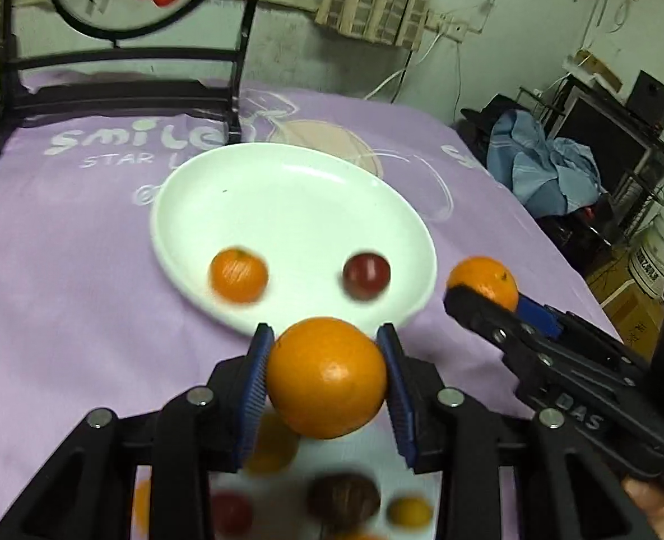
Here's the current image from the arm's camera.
Estimate the true distance between the small mandarin located at x=238, y=275 and pixel x=475, y=8. Use centimetres. Roughly is fine. Number only.
Answer:
129
Can you tell how far the small mandarin located at x=238, y=275 is from the camera in centimetres? Roughly is fine. Number only.
Answer:
22
how about the dark red fruit located at x=366, y=275, is it farther than 50 cm from the camera
Answer:
No
Estimate depth: pixel x=183, y=200. Use centimetres. Roughly is fine. Number only.
Answer:
28
